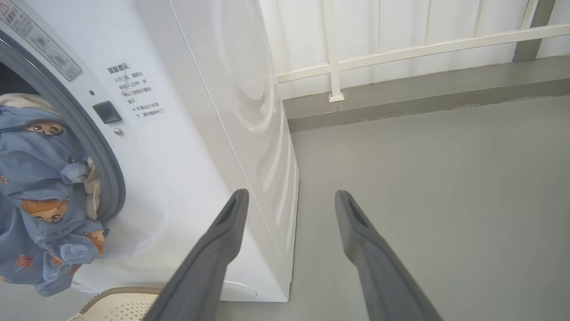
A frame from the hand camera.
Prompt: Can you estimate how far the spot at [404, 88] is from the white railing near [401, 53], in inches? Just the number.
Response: 6.0

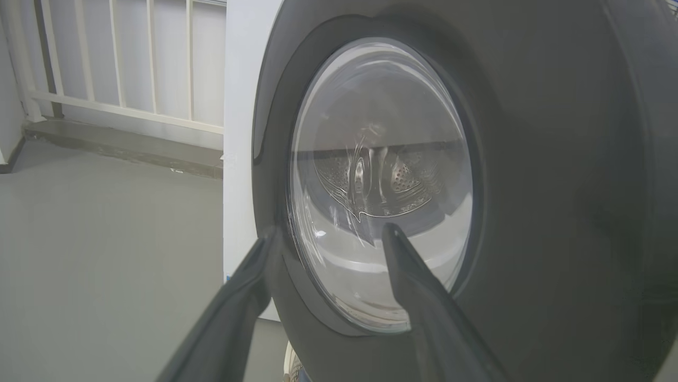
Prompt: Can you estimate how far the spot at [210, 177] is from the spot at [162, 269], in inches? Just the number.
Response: 28.0

